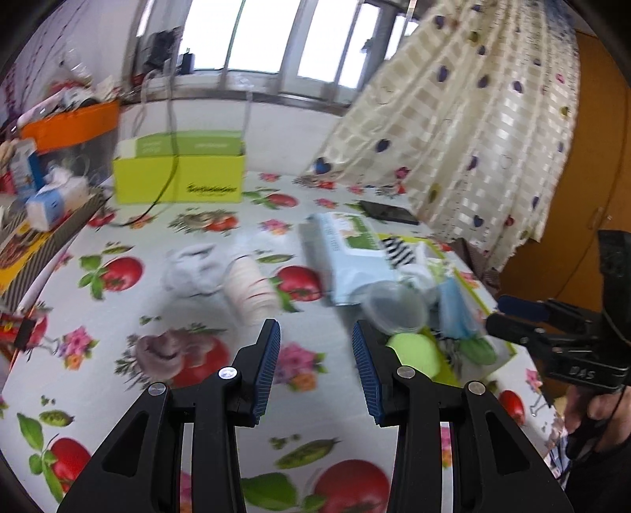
Depth of the white sock at (195, 268) from the viewer (mm)?
217
Which object has the greater depth, the rolled sock at (252, 290) or the spot at pixel (246, 217)?
spot at pixel (246, 217)
The white sock at (195, 268) to the rolled sock at (252, 290), how far (mm)?
61
Estimate how far the spot at pixel (284, 180) lies from the spot at pixel (132, 300) in the physical scene. [mm]
485
The spot at pixel (363, 365) to the spot at pixel (489, 322), how far (mm)?
129
